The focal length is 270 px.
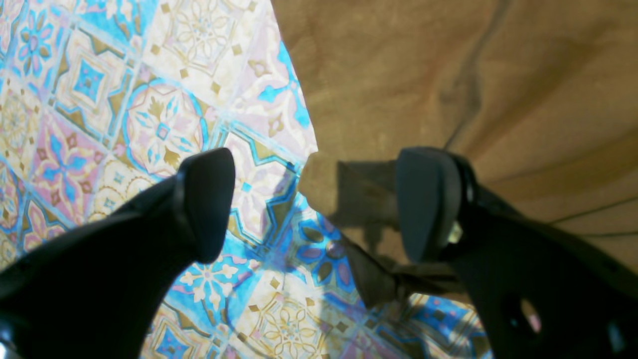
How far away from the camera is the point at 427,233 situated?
0.251 feet

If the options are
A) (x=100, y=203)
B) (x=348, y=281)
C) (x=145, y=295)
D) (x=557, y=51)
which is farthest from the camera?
(x=100, y=203)

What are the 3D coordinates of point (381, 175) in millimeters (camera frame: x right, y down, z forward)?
(40, -5, 192)

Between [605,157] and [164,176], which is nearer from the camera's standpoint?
[605,157]

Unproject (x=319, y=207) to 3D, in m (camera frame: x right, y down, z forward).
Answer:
(-0.004, 0.019, 0.203)

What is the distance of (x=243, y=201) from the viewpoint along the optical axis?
0.229 m

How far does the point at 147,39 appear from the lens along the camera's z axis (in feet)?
0.753

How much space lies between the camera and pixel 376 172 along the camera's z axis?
195mm

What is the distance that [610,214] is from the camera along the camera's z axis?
0.534 feet

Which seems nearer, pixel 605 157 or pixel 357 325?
pixel 605 157

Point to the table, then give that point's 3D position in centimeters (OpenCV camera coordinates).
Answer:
(124, 99), at (-18.0, -7.4, 24.2)

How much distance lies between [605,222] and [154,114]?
13.40 inches

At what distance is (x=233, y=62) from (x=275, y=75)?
0.038 m

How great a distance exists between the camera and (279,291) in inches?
9.08

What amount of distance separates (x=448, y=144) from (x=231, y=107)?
0.168 m

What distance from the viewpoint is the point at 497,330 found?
2.70 inches

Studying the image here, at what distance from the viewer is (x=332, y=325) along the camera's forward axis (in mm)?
225

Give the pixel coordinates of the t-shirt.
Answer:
[448,75]

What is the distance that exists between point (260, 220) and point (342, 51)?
145 mm
